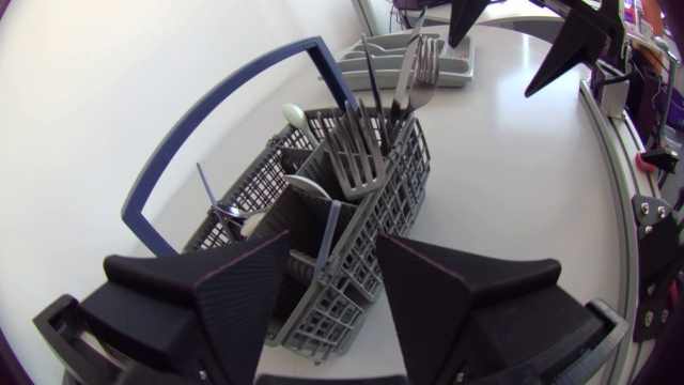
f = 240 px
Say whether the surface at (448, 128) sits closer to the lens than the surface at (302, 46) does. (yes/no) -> No.
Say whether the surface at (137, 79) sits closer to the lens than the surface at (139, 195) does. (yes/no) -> No.
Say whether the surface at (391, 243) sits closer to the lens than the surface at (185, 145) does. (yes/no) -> Yes.
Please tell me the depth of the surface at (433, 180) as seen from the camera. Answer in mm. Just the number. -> 292
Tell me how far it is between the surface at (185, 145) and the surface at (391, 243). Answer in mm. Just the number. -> 681
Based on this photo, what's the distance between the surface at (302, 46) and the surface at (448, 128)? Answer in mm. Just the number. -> 267
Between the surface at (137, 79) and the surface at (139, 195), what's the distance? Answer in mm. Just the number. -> 587
